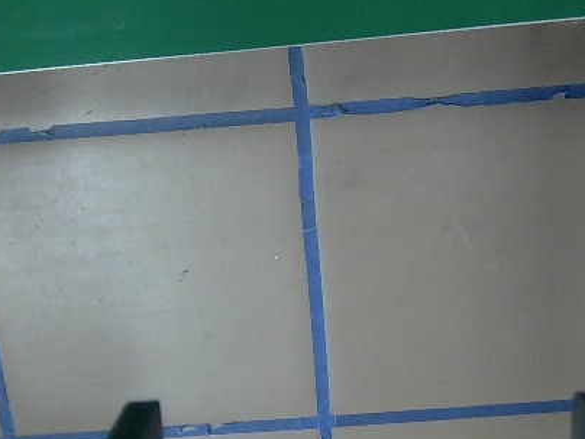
- How far is the spot at column 212, row 26 from where the picture was taken? A rough figure will do.
- around 375 millimetres
- does the spot at column 296, row 105 sit closer to the lens than the spot at column 215, row 416 does
(yes/no)
- yes
- The spot at column 490, row 375 is how far from the spot at column 296, row 105? A rough figure will do.
- around 251 millimetres
- How far do you reckon the spot at column 212, row 26 is from the spot at column 385, row 60? A rough figure will do.
- around 132 millimetres
- Who's closer to the camera, the spot at column 385, row 60 or the spot at column 7, row 431?
- the spot at column 385, row 60
- Give the depth of the spot at column 520, row 281 relative to the camera. A rough figure will do.
- around 492 millimetres
- How far off is the spot at column 490, row 375 from whoever took this picture? A rough figure will do.
- around 514 millimetres
